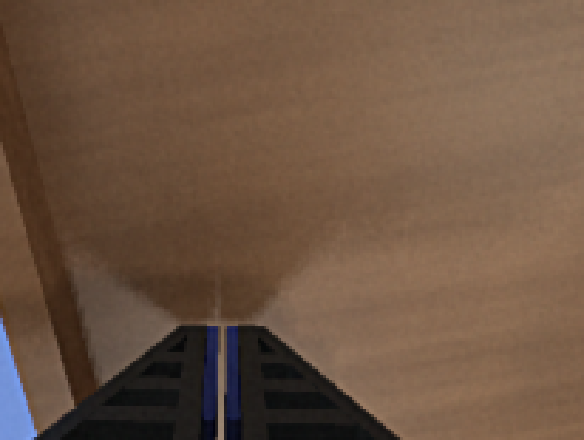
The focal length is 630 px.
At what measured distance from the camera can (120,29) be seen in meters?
0.109

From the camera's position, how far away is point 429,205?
12.4 centimetres

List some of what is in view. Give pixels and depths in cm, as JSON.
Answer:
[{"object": "tray", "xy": [457, 106], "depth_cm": 12.1}]

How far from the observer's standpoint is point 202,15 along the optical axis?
4.37 inches

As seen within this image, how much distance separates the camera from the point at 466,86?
0.394 ft

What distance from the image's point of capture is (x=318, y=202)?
0.121 m
